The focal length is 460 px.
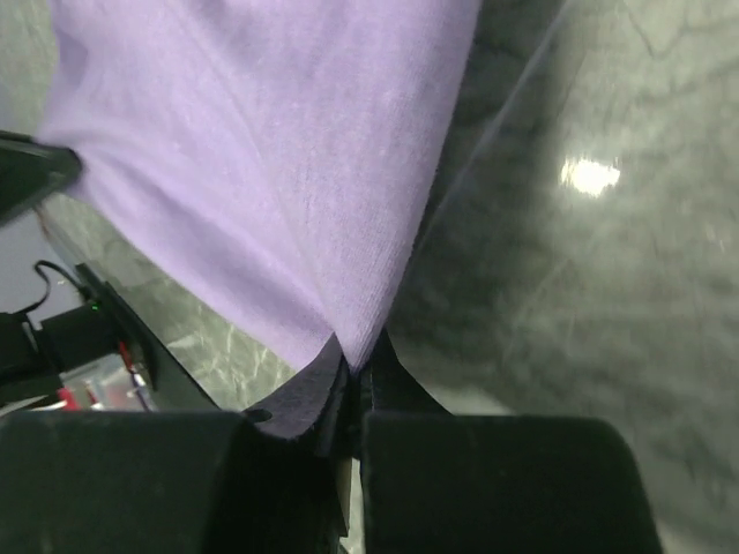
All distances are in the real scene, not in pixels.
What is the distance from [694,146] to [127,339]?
51.1cm

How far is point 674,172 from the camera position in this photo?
83mm

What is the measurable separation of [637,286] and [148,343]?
1.478ft

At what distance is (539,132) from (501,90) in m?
0.013

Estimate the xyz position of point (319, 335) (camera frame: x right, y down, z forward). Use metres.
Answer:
(-0.021, 0.021, 0.161)

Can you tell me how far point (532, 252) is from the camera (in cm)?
11.1

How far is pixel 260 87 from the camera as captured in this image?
0.142 m

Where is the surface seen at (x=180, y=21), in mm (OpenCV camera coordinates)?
(-75, -96, 170)

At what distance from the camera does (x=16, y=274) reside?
2.231 feet

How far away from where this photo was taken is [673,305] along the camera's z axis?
0.301 ft

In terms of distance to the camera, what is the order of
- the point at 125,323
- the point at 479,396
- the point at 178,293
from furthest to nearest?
1. the point at 125,323
2. the point at 178,293
3. the point at 479,396

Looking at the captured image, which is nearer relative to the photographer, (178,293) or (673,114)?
(673,114)

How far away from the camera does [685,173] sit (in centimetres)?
8.2

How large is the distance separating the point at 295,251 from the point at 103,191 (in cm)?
14.5

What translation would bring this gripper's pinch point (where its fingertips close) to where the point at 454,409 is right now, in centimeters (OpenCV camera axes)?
(3.1, 2.7, 0.3)

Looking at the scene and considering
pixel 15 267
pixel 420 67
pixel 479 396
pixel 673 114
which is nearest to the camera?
pixel 673 114

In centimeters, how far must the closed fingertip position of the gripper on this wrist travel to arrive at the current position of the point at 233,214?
7.5

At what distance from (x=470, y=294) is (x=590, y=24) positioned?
0.071 m

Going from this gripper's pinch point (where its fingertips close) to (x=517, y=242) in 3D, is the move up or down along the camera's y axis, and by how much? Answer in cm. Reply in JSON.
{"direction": "up", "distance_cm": 2.6}

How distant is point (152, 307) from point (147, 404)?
217mm

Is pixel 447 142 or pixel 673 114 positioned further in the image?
pixel 447 142

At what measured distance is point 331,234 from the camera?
0.132 meters

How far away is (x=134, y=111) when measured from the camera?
0.686ft

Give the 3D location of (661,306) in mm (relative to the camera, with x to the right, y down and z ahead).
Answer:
(59, 7, 94)

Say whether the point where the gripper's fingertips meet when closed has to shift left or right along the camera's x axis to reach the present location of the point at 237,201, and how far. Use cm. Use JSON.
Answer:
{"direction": "left", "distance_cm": 5.0}

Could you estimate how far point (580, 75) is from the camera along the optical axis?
89 mm
